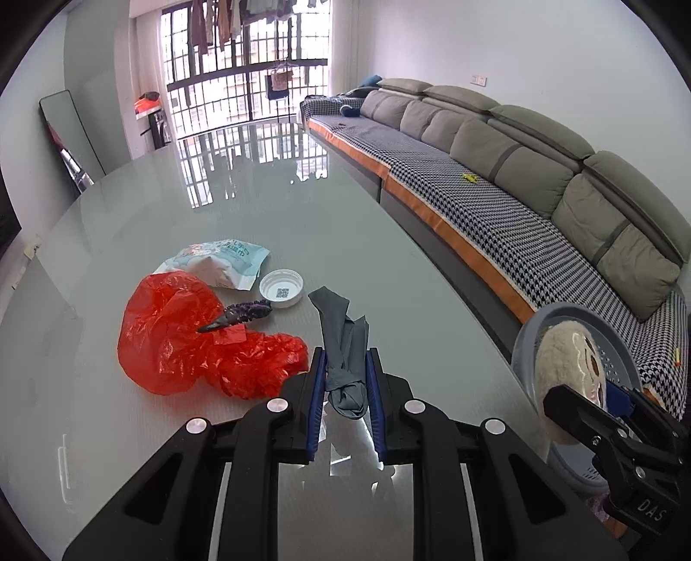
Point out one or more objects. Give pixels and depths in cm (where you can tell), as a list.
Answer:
- crumpled red plastic bag (194,341): 15.3 cm
- limp grey fabric sock (343,344): 11.4 cm
- white round lid (282,293): 23.0 cm
- pale glass worktop (260,206)

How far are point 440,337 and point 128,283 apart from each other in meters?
0.353

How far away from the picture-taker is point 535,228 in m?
0.911

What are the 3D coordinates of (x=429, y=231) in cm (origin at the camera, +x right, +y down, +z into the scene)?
(37.2, -25.8, 112.2)

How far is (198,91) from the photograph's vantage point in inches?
91.95

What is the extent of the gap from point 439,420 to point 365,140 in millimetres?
1757

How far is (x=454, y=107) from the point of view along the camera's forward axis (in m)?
1.466

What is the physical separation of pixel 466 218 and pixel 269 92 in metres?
2.957

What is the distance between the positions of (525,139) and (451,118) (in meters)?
0.564

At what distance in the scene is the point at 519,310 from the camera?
2.378ft

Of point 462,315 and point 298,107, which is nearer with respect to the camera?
point 462,315

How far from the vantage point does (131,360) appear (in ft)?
0.424

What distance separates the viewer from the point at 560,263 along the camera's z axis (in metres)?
0.749

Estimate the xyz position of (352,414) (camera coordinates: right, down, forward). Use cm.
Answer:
(0.3, 5.1, 10.0)

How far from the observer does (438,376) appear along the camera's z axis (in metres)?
0.190

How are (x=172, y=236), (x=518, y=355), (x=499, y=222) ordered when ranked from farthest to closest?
(x=499, y=222) > (x=172, y=236) > (x=518, y=355)

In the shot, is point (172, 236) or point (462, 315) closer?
point (462, 315)

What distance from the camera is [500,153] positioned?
1135 mm
